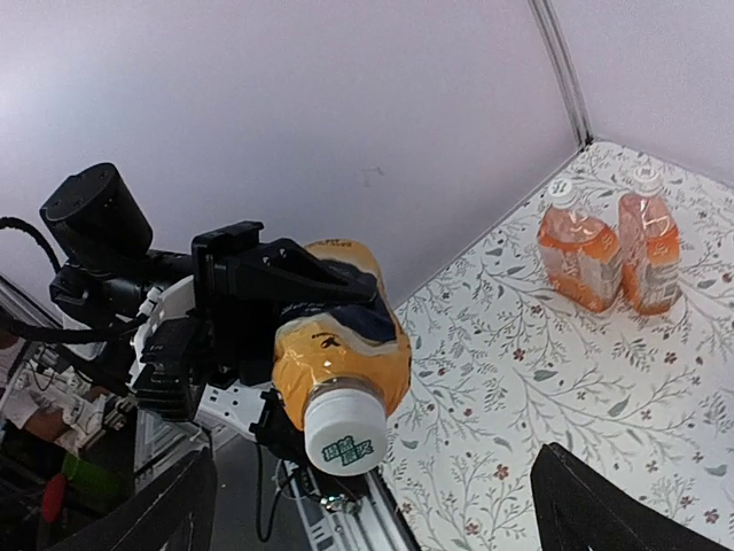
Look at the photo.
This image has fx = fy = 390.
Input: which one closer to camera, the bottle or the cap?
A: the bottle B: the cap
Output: B: the cap
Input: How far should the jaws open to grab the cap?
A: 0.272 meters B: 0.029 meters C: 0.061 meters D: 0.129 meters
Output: B: 0.029 meters
